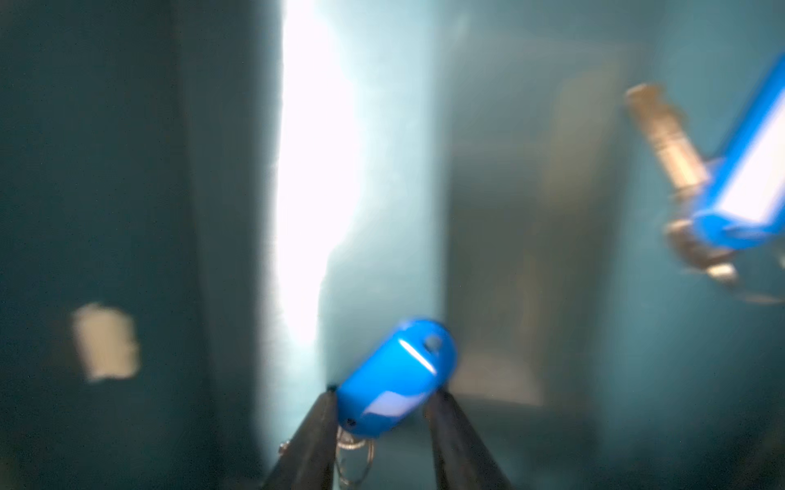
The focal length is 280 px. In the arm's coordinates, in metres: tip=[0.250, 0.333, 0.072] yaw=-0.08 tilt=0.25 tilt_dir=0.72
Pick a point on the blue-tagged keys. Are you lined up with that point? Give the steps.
Blue-tagged keys: at (394, 373)
Going straight down, the gripper lands at: (385, 404)
Error right in the image: about 0.001 m
Error up in the image: about 0.019 m
Image right, in the arm's axes = (cos(yaw), sin(yaw)) = (cos(-0.08), sin(-0.08)) = (0.997, -0.080)
Image up, in the arm's axes = (-sin(yaw), cos(yaw)) = (0.080, 0.997)
Move = error right * image right + error up * image up = 0.001 * (0.997, -0.080) + 0.019 * (0.080, 0.997) = (0.003, 0.019) m
New position = tip + move = (0.250, 0.333) + (0.003, 0.019) = (0.253, 0.352) m
Distance to move = sqrt(0.003^2 + 0.019^2) = 0.019 m
Lined up (within 0.02 m)? 0.019 < 0.02, so yes
